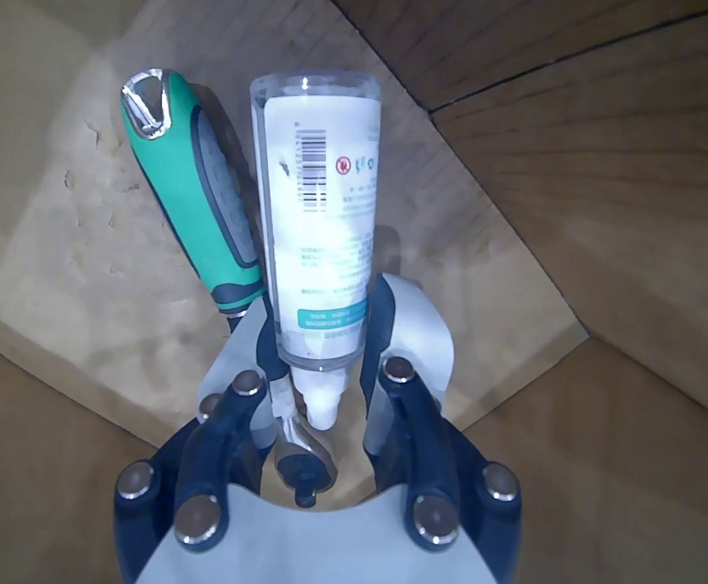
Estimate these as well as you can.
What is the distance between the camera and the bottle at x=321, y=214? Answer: The camera is 10.2 centimeters from the bottle at x=321, y=214.
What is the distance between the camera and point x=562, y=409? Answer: The camera is 17.0 centimeters from point x=562, y=409.
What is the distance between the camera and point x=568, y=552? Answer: The camera is 12.8 centimeters from point x=568, y=552.
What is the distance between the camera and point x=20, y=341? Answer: The camera is 14.3 centimeters from point x=20, y=341.
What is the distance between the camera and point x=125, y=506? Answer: The camera is 6.5 centimeters from point x=125, y=506.
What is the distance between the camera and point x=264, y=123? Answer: The camera is 9.2 centimeters from point x=264, y=123.
